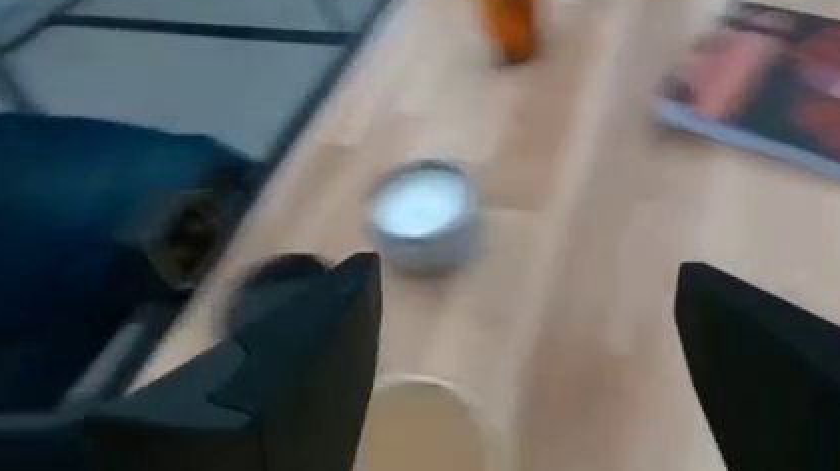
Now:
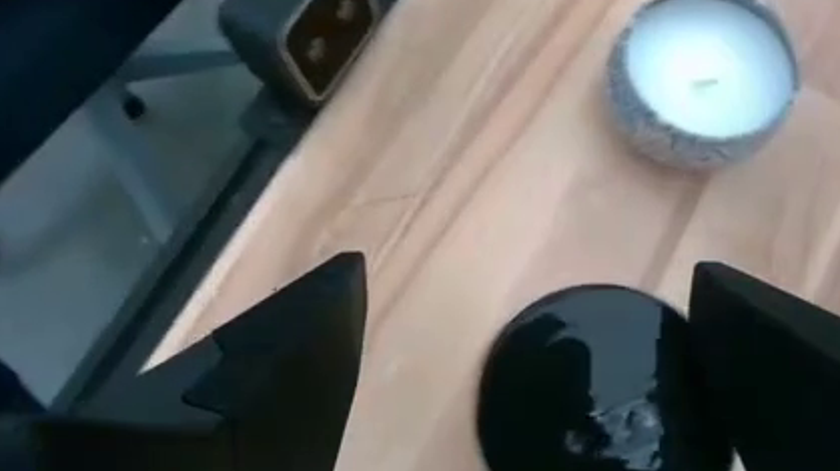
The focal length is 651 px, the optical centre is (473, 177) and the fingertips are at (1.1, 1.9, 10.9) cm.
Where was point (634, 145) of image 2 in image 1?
[396, 263]
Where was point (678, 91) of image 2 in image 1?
[405, 219]
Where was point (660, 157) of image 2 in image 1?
[414, 264]
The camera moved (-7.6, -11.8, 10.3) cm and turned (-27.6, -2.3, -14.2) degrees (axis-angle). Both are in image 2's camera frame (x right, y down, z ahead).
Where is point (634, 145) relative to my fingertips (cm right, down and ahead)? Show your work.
In image 1: (396, 263)
Lens distortion: small
Corrected for the turn = (396, 263) rotated by (27.6, 2.3, 14.2) degrees = (440, -77)
Parallax in y = -77 - 145 = -222 px
Pixels from centre = -77 - 177 = -254 px
Depth = (focal length · move down - pixels from centre · move ahead) / parallax = (651 · (-11.8) - (-254) · 10.3) / (-222) = (-7681.8 - (-2616.2)) / (-222) = -5065.6 / (-222) = 22.8 cm
Right of the camera = (x - centre x) · depth / focal length = (634 - 473) · 22.8 / 651 = 5.6 cm
Down from the camera = (y - centre y) · depth / focal length = (145 - 177) · 22.8 / 651 = -1.1 cm
From the fingertips = (right, down, depth) - fingertips = (5.6, -1.1, 22.8) - (1.1, 1.9, 10.9) = (4.5, -3.0, 11.9) cm
Between the fingers? no
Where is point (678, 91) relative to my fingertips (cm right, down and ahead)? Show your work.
In image 1: (405, 219)
Lens distortion: small
Corrected for the turn = (405, 219) rotated by (27.6, 2.3, 14.2) degrees = (459, -125)
Parallax in x = 459 - 678 = -219 px
Pixels from centre = 459 - 473 = -14 px
Depth = (focal length · move right - pixels from centre · move ahead) / parallax = (651 · (-7.6) - (-14) · 10.3) / (-219) = (-4947.6 - (-144.2)) / (-219) = -4803.4 / (-219) = 21.9 cm
Right of the camera = (x - centre x) · depth / focal length = (678 - 473) · 21.9 / 651 = 6.9 cm
Down from the camera = (y - centre y) · depth / focal length = (91 - 177) · 21.9 / 651 = -2.9 cm
From the fingertips = (right, down, depth) - fingertips = (6.9, -2.9, 21.9) - (1.1, 1.9, 10.9) = (5.8, -4.8, 11.0) cm
Between the fingers? no
